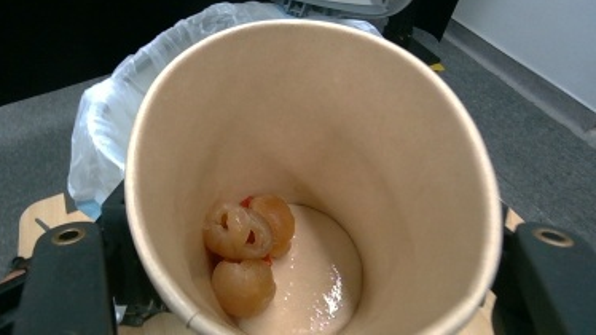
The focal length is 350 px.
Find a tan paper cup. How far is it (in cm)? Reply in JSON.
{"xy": [294, 110], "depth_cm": 12.7}
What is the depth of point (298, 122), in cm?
13.2
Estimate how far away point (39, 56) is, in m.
1.163
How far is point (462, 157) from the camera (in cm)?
7.7
